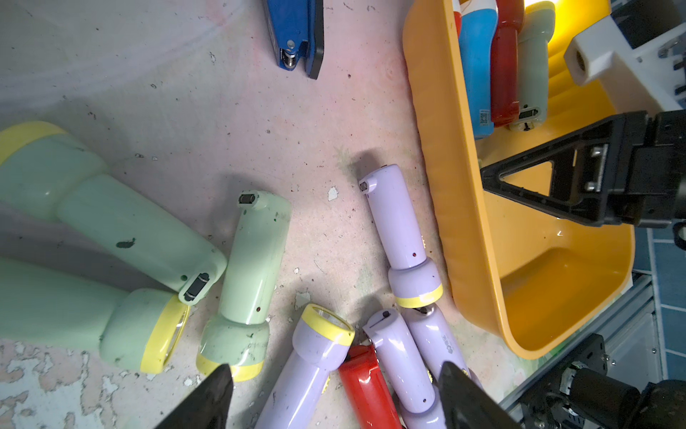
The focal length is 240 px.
(1) How long do you think the lilac flashlight at pixel (413, 273) is?
Solution: Judging from the image, the lilac flashlight at pixel (413, 273) is about 5 inches long.
(2) I'm wondering whether the lilac flashlight at pixel (413, 273) is less wide than 2 inches.
Solution: yes
(3) Say the depth of the lilac flashlight at pixel (413, 273).
Solution: The lilac flashlight at pixel (413, 273) has a depth from the camera of 8 inches.
